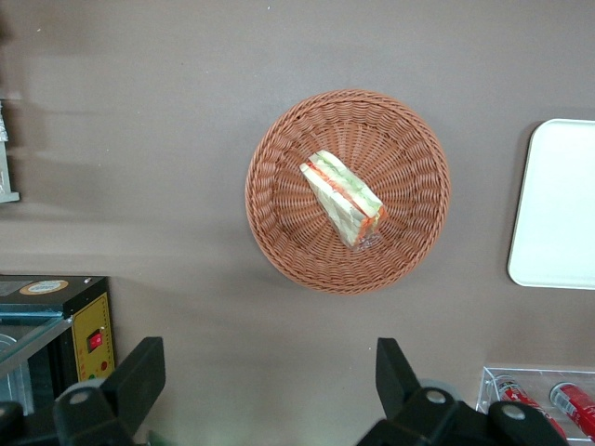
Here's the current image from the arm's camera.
What is the depth value of the point at column 100, row 328?
A. 35.9 cm B. 56.9 cm
B. 56.9 cm

From where this photo was taken, how far away is the point at column 51, row 188?
A. 57.1 cm B. 93.1 cm
A. 57.1 cm

Looking at this photo, what's the depth of the point at column 522, row 57?
A. 79.1 cm B. 35.1 cm C. 118.6 cm D. 52.7 cm
D. 52.7 cm

What's the spatial distance between the point at column 301, row 90 and the point at column 509, row 313?
A. 50.2 cm B. 25.5 cm C. 12.9 cm
A. 50.2 cm

What's the depth of the point at column 509, row 313 in this frame?
A. 60.7 cm B. 103.4 cm
A. 60.7 cm

Camera-to-point at column 301, row 90 range?
A. 53.9 cm B. 102.5 cm
A. 53.9 cm

Estimate depth: the point at column 68, row 140.
A. 20.2 cm B. 55.6 cm C. 12.2 cm D. 33.5 cm
B. 55.6 cm

